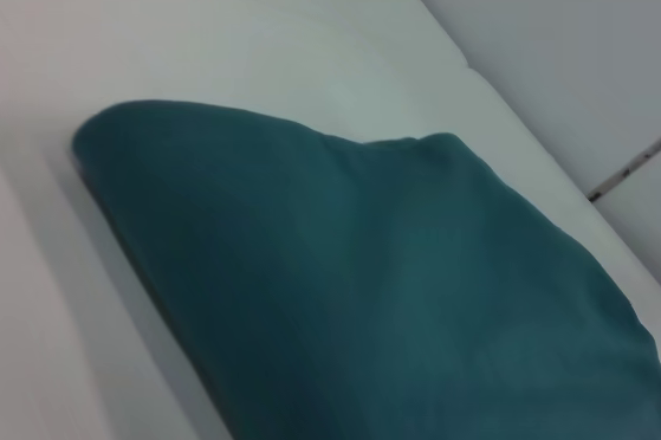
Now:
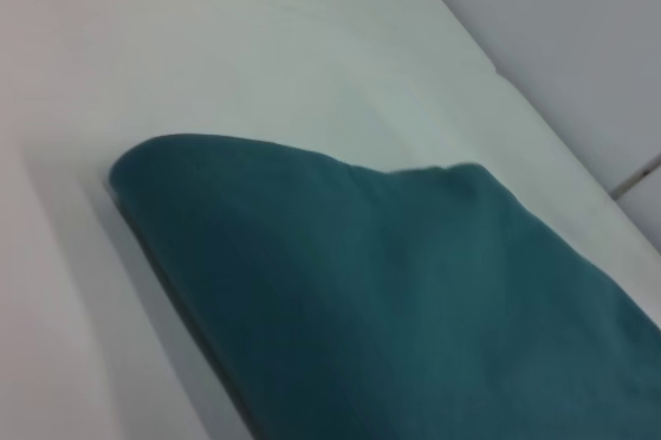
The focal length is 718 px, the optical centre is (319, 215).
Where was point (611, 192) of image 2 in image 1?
[589, 194]
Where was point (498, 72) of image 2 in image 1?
[469, 64]
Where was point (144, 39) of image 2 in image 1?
[21, 25]
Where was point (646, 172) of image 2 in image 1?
[626, 172]
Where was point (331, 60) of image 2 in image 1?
[274, 52]
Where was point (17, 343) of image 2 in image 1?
out of view
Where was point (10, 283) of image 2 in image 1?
out of view
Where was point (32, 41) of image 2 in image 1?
out of view
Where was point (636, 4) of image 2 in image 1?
out of view
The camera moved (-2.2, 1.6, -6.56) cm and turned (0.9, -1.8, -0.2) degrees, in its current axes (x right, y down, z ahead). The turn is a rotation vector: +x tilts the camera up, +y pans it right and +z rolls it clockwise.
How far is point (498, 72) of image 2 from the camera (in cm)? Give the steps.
Same point in image 1: (469, 64)
Lens distortion: small
Without the rotation = (469, 64) rotated by (-0.9, 1.8, 0.2) degrees = (493, 75)
Disparity in x = 493 - 498 = -5 px, too small to triangulate
Depth ≈ 88.2 cm
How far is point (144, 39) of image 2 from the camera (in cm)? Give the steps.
Same point in image 1: (21, 25)
Lens distortion: small
Without the rotation = (21, 25) rotated by (-0.9, 1.8, 0.2) degrees = (49, 38)
Disparity in x = 49 - 144 = -95 px
Pixels from centre = 49 - 319 = -270 px
Depth = (focal length * move right - pixels from centre * move ahead) / disparity = (718 * (-2.2) - (-270) * (-6.56)) / (-95) = (-1579.6 - 1771.2) / (-95) = -3350.8 / (-95) = 35.3 cm
